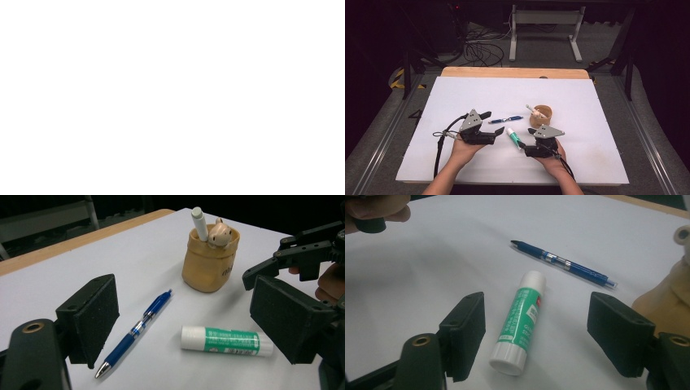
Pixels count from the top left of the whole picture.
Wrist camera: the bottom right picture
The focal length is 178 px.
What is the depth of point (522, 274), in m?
0.216
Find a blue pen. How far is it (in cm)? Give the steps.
Position in the image: (565, 264)
Edge pixels: (511, 241), (615, 286)
Size in the image = √((615 - 511)² + (286 - 241)²) = 113 px
Real size ≈ 14.5 cm
Distance = focal length × real size / size in the image = 178 × 14.5 / 113 = 22.8 cm
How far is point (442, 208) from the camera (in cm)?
36.3
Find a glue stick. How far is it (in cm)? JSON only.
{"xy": [520, 321], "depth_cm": 14.0}
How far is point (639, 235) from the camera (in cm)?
27.1
